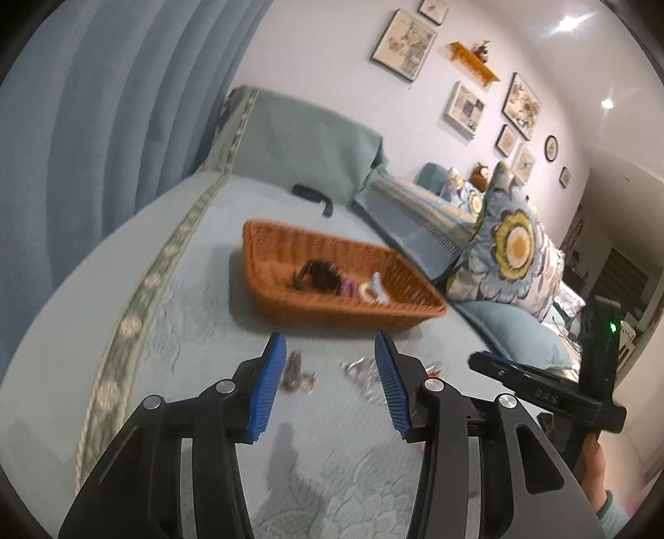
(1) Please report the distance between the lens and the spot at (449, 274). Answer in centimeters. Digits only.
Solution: 63.2
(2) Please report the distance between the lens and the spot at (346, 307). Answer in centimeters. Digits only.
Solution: 26.3
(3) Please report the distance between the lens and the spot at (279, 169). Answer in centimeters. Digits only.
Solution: 108.2
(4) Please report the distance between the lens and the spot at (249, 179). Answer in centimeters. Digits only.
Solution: 100.5
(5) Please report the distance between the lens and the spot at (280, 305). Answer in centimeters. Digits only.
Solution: 25.6
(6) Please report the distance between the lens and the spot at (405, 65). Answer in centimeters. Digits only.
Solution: 106.4
